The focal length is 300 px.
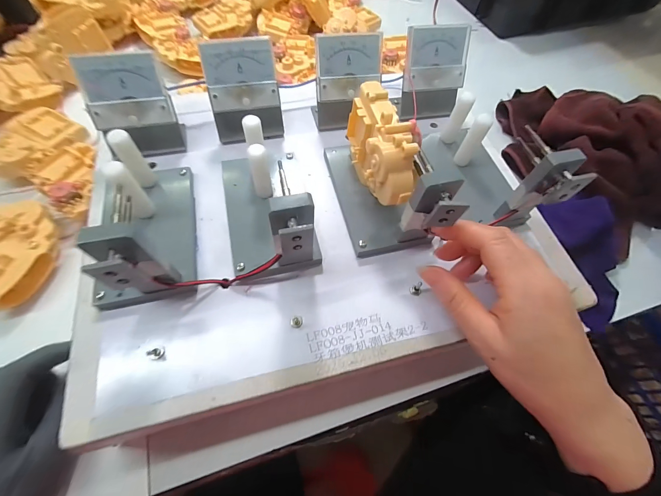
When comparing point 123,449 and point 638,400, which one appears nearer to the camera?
point 123,449

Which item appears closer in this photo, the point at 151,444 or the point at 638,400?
the point at 151,444

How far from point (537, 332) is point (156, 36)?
58.2 cm

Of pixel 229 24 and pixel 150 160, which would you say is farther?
pixel 229 24

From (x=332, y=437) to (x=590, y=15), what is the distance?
0.857 meters

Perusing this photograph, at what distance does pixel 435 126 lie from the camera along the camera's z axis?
34.0 centimetres

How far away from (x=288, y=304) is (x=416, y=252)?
0.383 feet

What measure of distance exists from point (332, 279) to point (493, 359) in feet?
0.406

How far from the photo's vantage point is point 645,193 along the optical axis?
1.125ft

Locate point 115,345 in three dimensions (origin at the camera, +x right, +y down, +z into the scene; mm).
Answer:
(-150, 68, 212)

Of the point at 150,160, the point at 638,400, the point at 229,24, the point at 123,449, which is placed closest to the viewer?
the point at 123,449

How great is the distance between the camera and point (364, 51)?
0.290 metres

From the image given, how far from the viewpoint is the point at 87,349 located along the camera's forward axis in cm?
21.0

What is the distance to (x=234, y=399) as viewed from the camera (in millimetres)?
202

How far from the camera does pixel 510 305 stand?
0.184 m

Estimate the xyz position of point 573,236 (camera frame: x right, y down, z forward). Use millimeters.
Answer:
(244, -11, 306)

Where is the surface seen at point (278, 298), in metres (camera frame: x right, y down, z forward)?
(-0.040, 0.039, 0.235)

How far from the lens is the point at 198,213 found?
26.6cm

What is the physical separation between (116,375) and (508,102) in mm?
549

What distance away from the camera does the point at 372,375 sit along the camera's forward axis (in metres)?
0.281

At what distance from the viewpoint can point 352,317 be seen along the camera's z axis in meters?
0.232

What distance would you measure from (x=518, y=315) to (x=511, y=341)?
1.7 centimetres

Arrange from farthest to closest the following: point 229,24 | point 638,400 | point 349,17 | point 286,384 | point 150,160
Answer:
point 638,400 → point 229,24 → point 349,17 → point 150,160 → point 286,384
